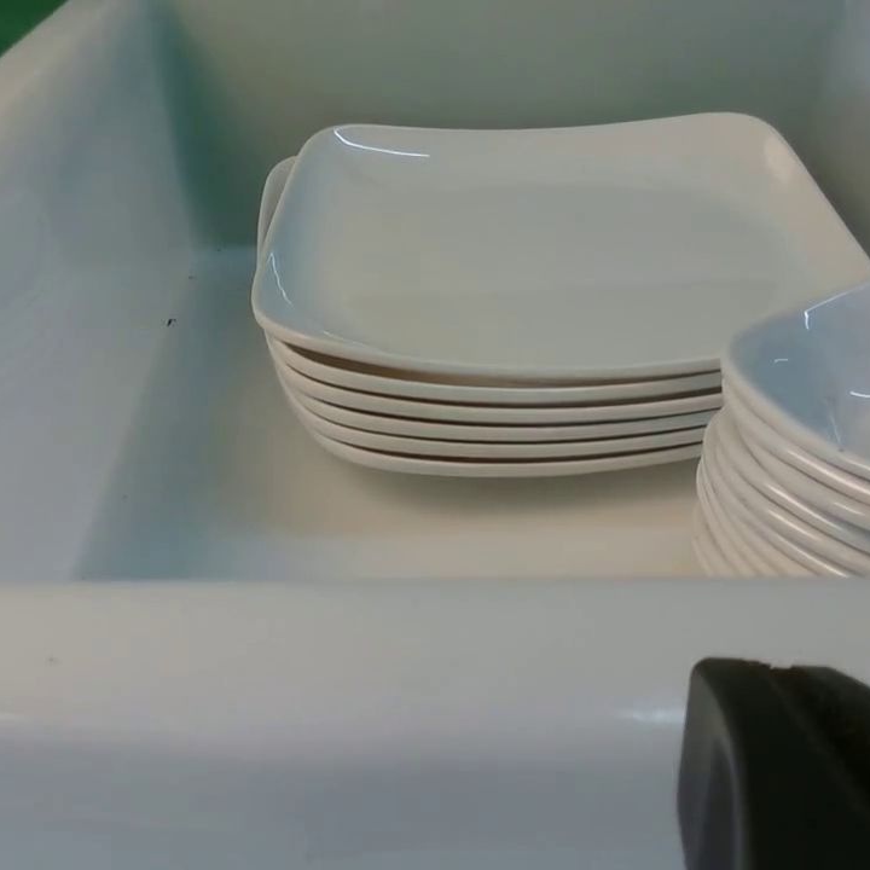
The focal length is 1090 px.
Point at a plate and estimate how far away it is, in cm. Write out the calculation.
Position in the image: (547, 255)
Edges: (260, 260), (855, 240)
Size in the image = √((855 - 260)² + (260 - 240)²) = 595 px
Actual size ≈ 23.9 cm
Distance from the camera = focal length · actual size / size in the image = 1090 · 23.9 / 595 = 43.8 cm
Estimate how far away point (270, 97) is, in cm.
58.3
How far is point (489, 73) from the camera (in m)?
0.573
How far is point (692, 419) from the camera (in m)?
0.385
